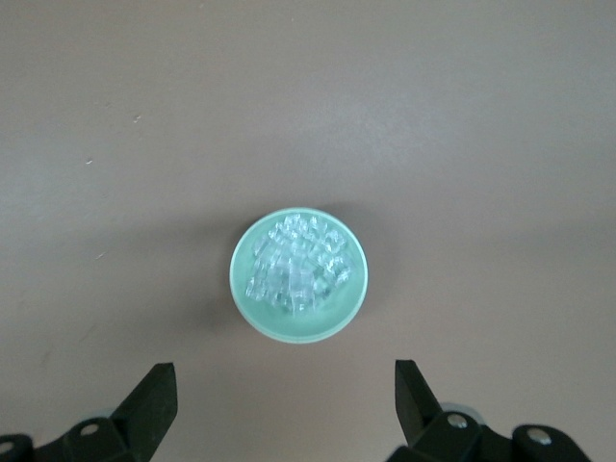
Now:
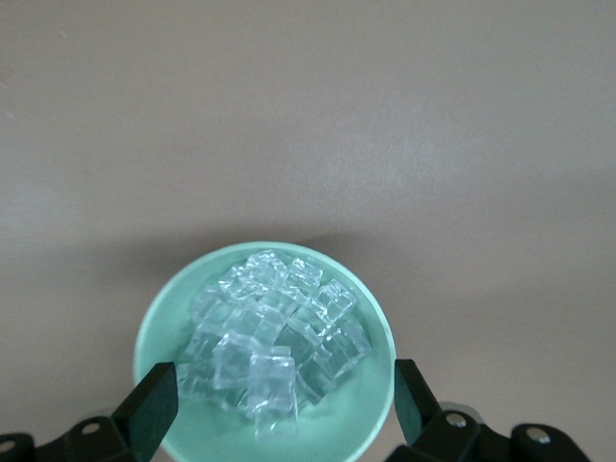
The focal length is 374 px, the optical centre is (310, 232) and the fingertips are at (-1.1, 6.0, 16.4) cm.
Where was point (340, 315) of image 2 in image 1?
[337, 249]
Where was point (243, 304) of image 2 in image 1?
[283, 245]
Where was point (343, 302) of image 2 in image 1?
[339, 242]
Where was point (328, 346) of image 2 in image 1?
[331, 267]
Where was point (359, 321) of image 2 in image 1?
[348, 253]
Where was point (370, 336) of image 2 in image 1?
[354, 261]
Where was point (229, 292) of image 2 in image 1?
[274, 238]
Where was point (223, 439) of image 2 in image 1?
[274, 320]
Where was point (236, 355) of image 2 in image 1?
[279, 273]
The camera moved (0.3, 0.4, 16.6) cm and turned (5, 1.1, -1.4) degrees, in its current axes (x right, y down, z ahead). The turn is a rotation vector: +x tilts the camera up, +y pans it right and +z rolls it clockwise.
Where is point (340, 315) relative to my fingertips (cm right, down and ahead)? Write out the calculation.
Match in image 1: (337, 249)
Lens distortion: small
Without the rotation = (337, 249) rotated by (-5, -1.1, 1.4) degrees = (329, 282)
Disparity in y = 282 - 315 = -33 px
Pixels from centre = 282 - 232 = 50 px
Depth = (focal length * move down - pixels from centre * move ahead) / disparity = (374 * 0.4 - 50 * 16.6) / (-33) = (149.6 - 830) / (-33) = -680.4 / (-33) = 20.6 cm
Right of the camera = (x - centre x) * depth / focal length = (340 - 310) * 20.6 / 374 = 1.7 cm
Down from the camera = (y - centre y) * depth / focal length = (315 - 232) * 20.6 / 374 = 4.6 cm
From the fingertips = (right, down, depth) - fingertips = (1.7, 4.6, 20.6) - (-1.1, 6.0, 16.4) = (2.8, -1.4, 4.2) cm
Between the fingers? no
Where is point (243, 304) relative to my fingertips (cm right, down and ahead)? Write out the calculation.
Match in image 1: (283, 245)
Lens distortion: small
Without the rotation = (283, 245) rotated by (-5, -1.1, 1.4) degrees = (275, 277)
Disparity in x = 275 - 243 = 32 px
Pixels from centre = 275 - 310 = -35 px
Depth = (focal length * move right - pixels from centre * move ahead) / disparity = (374 * 0.3 - (-35) * 16.6) / 32 = (112.2 - (-581)) / 32 = 693.2 / 32 = 21.7 cm
Right of the camera = (x - centre x) * depth / focal length = (243 - 310) * 21.7 / 374 = -3.9 cm
Down from the camera = (y - centre y) * depth / focal length = (304 - 232) * 21.7 / 374 = 4.2 cm
From the fingertips = (right, down, depth) - fingertips = (-3.9, 4.2, 21.7) - (-1.1, 6.0, 16.4) = (-2.8, -1.8, 5.3) cm
Between the fingers? no
